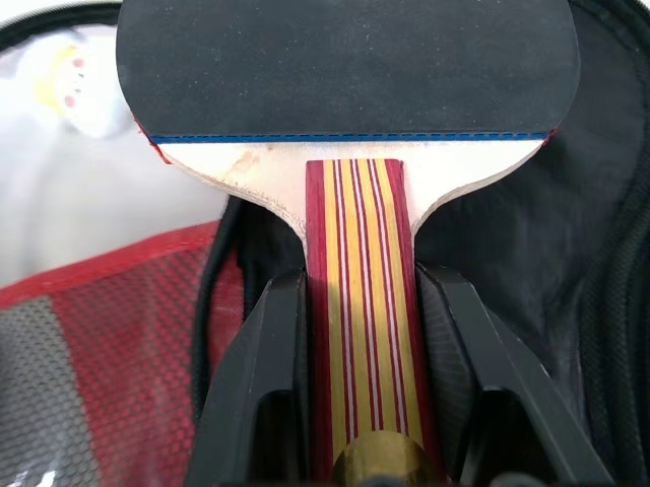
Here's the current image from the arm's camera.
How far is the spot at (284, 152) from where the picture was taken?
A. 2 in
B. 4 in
B
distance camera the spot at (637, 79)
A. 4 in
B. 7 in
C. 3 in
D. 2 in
B
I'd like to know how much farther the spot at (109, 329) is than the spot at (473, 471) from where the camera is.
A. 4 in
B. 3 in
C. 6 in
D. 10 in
A
